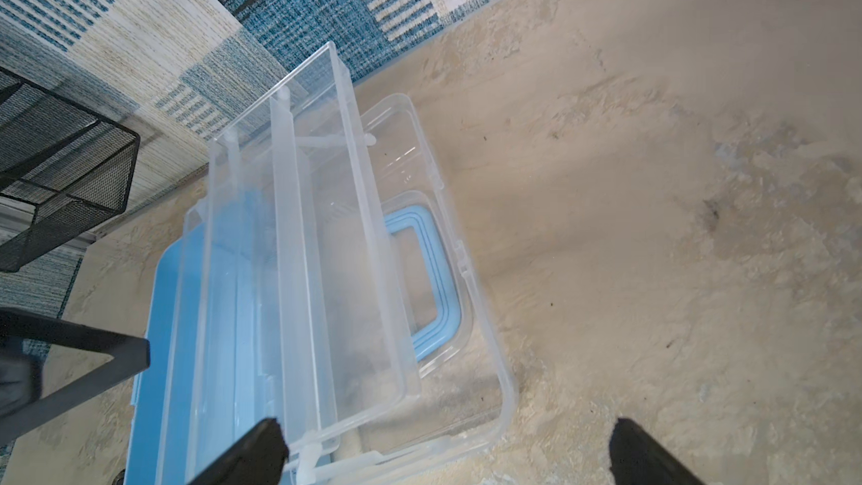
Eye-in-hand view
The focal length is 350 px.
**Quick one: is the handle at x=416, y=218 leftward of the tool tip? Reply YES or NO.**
YES.

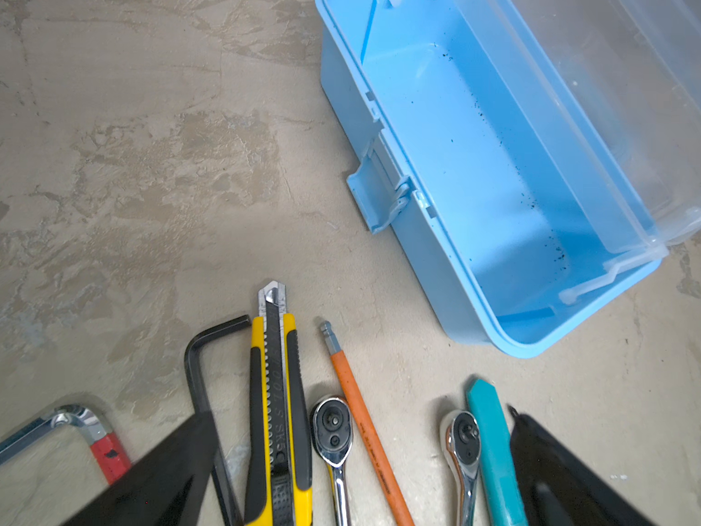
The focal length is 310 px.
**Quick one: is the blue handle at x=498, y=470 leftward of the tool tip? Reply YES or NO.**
NO.

